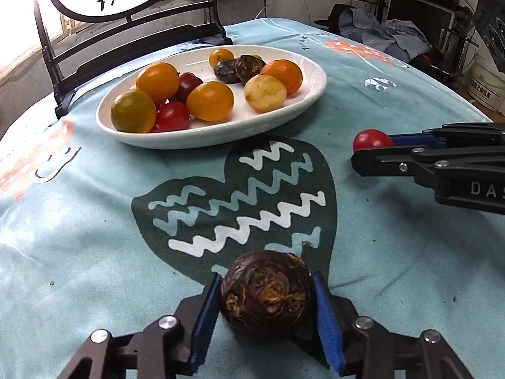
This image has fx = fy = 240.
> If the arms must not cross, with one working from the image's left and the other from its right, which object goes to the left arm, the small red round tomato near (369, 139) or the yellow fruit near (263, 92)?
The yellow fruit.
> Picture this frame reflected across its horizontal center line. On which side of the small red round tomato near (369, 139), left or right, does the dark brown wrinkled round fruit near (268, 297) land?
Left.
